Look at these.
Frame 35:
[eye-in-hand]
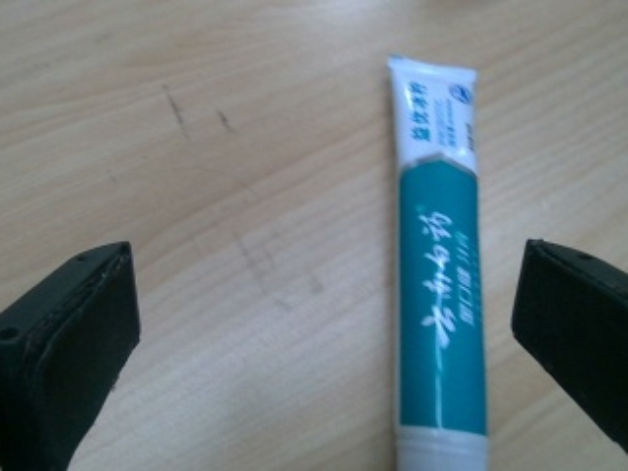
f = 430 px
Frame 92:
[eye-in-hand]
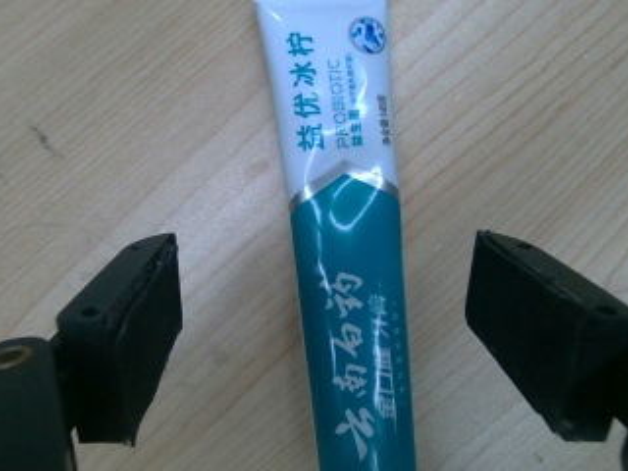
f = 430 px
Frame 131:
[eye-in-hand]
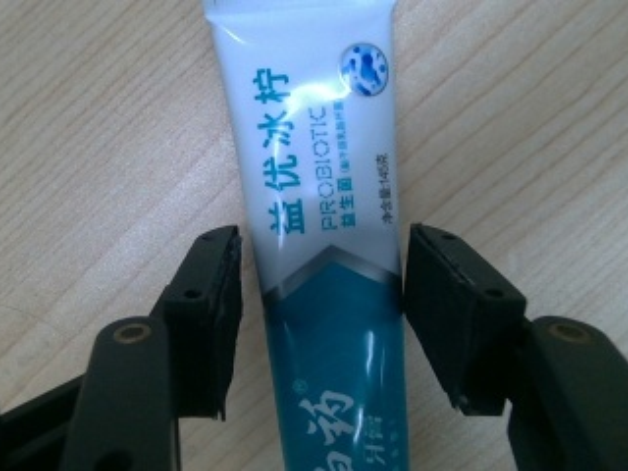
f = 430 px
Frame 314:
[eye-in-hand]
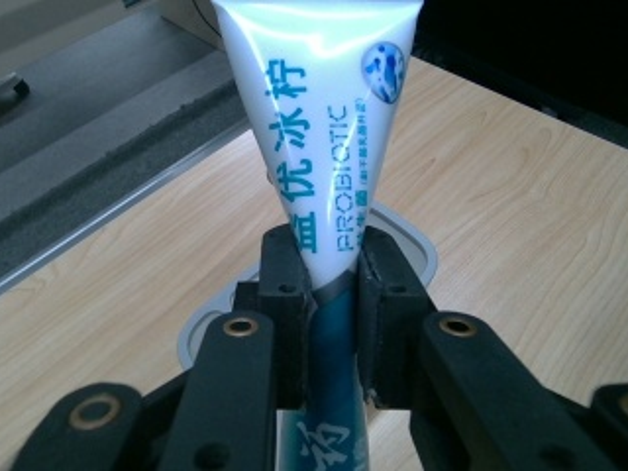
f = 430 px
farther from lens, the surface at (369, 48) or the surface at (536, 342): The surface at (536, 342)
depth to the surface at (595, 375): 320 millimetres
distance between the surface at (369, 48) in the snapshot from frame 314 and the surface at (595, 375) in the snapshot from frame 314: 333 millimetres
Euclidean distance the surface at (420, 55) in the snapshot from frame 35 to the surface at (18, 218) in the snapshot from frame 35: 225 millimetres
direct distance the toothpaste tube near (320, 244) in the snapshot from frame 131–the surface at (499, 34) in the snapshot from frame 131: 70 millimetres
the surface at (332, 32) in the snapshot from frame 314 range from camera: 81 millimetres
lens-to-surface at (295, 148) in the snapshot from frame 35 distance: 212 millimetres
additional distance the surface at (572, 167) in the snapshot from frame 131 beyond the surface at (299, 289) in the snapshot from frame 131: 21 millimetres
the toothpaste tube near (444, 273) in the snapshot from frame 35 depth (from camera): 161 millimetres
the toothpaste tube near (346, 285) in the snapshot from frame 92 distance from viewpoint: 127 millimetres
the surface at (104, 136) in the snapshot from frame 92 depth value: 146 millimetres
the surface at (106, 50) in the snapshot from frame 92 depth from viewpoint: 145 millimetres
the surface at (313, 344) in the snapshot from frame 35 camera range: 172 millimetres
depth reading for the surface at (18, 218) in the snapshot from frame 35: 191 millimetres
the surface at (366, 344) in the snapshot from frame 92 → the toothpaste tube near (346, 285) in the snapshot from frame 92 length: 18 millimetres
